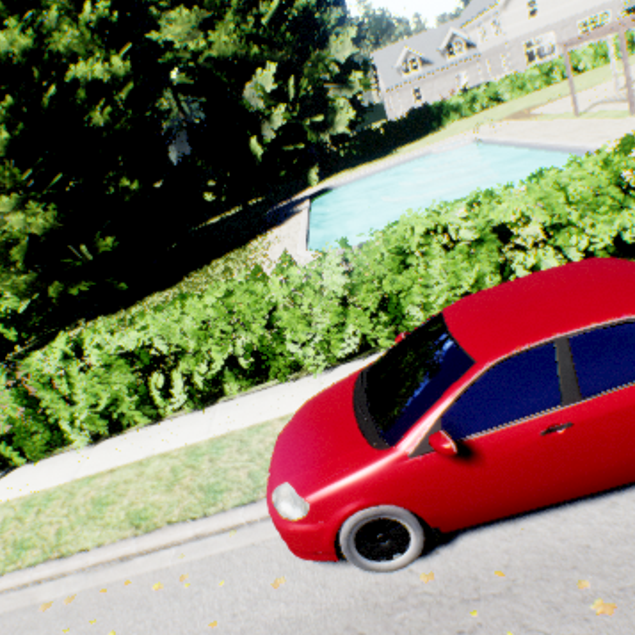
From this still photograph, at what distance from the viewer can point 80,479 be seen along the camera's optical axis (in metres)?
8.34

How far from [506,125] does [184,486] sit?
3127 centimetres

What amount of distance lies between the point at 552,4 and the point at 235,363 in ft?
188

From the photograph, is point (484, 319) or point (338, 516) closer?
point (338, 516)

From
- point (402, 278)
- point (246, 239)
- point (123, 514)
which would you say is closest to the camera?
point (123, 514)

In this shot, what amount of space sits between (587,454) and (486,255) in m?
4.60

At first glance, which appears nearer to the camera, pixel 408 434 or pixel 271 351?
pixel 408 434

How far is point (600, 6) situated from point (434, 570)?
205 feet

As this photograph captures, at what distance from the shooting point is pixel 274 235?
976 inches

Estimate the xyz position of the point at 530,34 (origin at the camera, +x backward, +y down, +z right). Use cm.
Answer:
(-5446, -2585, 1953)

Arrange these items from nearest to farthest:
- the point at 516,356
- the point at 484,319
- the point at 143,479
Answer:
the point at 516,356 → the point at 484,319 → the point at 143,479

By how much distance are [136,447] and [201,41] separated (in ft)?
116

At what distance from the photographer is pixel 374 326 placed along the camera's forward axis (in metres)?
9.08

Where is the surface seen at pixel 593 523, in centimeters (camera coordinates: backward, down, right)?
(-462, 169, 223)

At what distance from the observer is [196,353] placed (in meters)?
9.84

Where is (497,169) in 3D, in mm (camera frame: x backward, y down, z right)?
(-30225, -7555, 9247)

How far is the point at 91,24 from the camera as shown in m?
30.7

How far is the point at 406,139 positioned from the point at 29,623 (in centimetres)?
4778

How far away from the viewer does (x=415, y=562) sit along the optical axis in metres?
4.83

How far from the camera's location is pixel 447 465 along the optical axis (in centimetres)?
446

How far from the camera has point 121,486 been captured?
770cm

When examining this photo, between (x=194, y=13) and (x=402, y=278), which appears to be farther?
(x=194, y=13)

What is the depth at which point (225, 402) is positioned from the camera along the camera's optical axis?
924 centimetres
